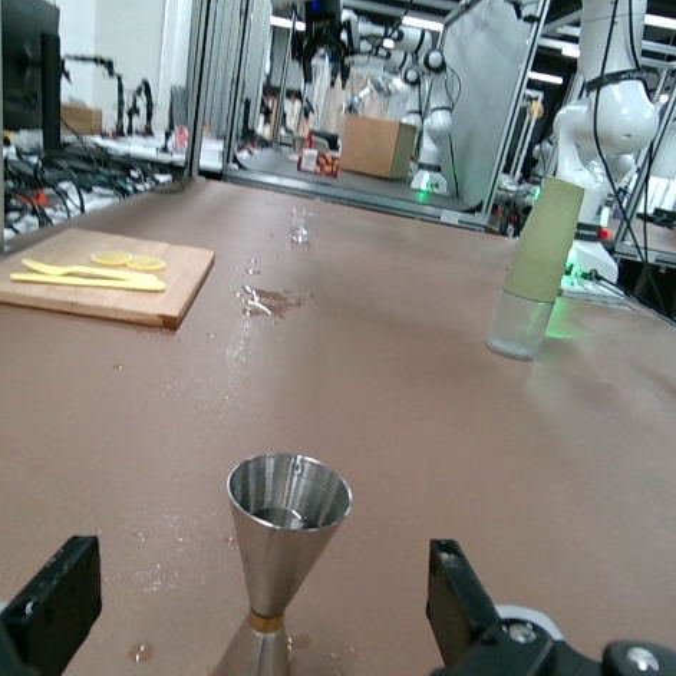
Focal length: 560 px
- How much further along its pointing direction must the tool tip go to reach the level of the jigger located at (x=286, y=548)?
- Around 1.7 inches.
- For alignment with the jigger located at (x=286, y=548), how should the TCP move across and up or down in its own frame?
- 0.2 inches to the right, 0.8 inches down.
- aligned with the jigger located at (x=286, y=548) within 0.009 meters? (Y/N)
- N.
